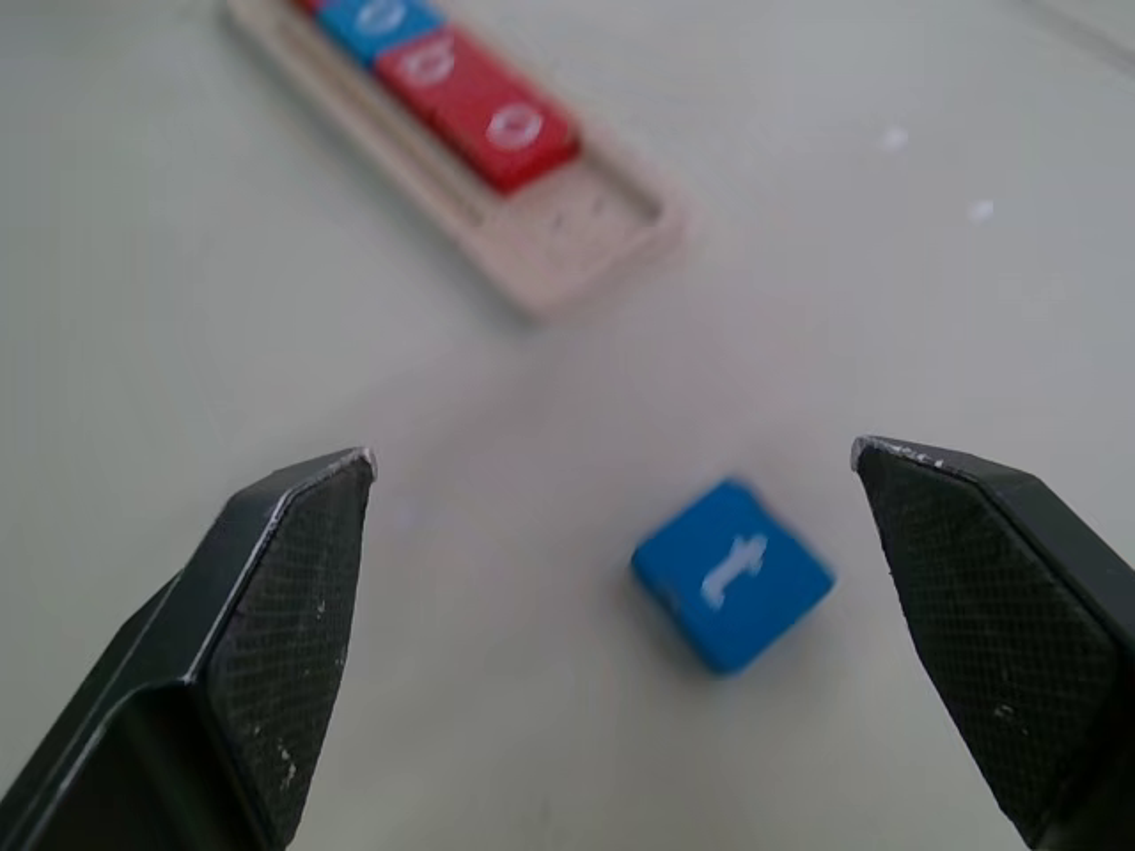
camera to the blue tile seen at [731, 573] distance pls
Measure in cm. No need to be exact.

13 centimetres.

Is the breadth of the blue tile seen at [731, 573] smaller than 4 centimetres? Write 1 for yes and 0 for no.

1

